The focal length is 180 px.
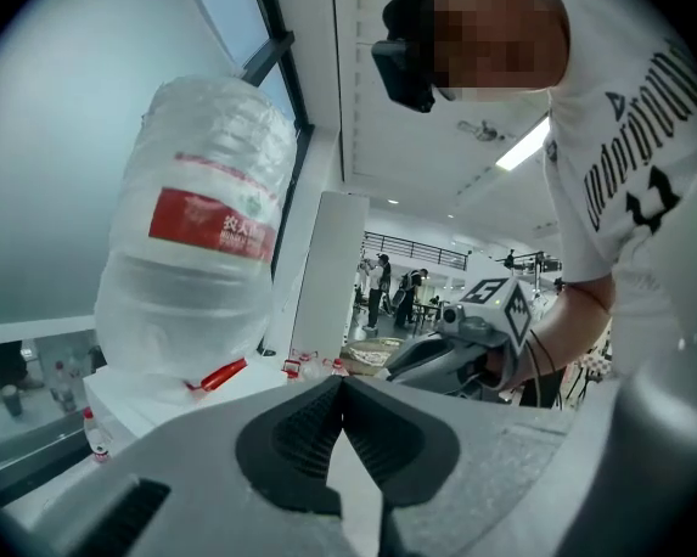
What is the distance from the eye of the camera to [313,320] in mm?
1717

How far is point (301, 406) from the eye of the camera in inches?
2.67

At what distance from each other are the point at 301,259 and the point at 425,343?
1644 mm

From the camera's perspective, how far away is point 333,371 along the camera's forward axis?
1613mm

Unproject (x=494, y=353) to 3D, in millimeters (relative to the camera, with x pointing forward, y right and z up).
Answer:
(154, 153, -76)

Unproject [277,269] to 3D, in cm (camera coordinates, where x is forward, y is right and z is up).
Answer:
(169.9, -67.9, 9.2)

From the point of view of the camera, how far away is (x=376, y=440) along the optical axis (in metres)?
0.068

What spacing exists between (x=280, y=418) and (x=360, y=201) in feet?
6.725

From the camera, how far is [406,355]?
0.669 feet

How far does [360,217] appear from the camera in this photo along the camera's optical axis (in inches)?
73.91

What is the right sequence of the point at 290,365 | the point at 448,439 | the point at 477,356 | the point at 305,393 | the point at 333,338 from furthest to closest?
the point at 333,338 → the point at 290,365 → the point at 477,356 → the point at 305,393 → the point at 448,439

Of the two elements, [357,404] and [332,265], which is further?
[332,265]

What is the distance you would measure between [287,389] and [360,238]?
6.009ft

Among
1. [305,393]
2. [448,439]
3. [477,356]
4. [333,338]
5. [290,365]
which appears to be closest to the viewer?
[448,439]

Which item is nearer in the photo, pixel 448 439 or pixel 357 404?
pixel 448 439

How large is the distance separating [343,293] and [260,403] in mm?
1709

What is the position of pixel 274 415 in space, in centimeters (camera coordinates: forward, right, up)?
(5.9, -2.9, -5.4)

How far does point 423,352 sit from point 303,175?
210.8 centimetres

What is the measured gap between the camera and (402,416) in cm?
5.9

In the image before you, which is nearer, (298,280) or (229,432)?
(229,432)

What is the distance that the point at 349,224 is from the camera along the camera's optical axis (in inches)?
73.05

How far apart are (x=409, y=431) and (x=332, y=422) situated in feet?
0.184

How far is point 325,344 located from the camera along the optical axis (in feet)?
5.604
